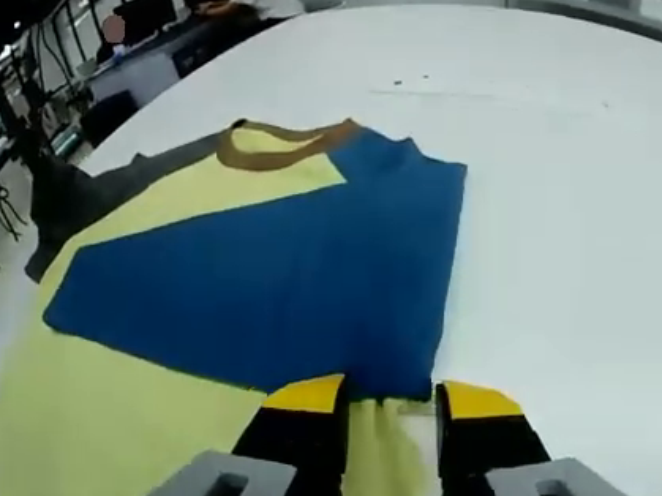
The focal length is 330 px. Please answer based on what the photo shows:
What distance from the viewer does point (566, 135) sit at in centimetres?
21.1

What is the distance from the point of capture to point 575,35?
406 millimetres

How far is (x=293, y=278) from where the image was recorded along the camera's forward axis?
17.4 centimetres

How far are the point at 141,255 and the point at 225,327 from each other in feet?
0.359

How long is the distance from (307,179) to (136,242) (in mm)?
145

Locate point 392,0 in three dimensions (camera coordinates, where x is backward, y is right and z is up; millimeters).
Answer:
(-1913, 374, 1796)

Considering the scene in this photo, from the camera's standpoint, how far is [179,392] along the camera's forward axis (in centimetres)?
14.6

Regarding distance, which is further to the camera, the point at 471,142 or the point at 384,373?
the point at 471,142

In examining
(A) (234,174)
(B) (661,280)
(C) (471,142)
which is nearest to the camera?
(B) (661,280)

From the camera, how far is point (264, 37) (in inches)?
26.51

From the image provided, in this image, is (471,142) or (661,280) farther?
(471,142)

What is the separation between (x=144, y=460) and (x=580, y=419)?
20.1cm

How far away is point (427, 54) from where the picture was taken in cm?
37.7

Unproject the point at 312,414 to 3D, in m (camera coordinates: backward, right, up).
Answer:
(-0.083, -0.007, -0.045)

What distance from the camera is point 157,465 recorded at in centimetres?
12.2

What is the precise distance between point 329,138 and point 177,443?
0.763ft

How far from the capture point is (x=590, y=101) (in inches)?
9.43

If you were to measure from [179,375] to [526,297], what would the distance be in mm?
178

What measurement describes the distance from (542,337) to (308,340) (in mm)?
106

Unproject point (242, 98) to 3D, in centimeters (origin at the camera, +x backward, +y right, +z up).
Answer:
(-38.8, -11.9, 18.7)

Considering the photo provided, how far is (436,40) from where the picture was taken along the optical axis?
1.373 ft

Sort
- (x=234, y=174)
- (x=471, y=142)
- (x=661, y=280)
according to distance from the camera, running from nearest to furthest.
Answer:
1. (x=661, y=280)
2. (x=471, y=142)
3. (x=234, y=174)

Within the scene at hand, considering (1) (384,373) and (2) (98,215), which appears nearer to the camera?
(1) (384,373)
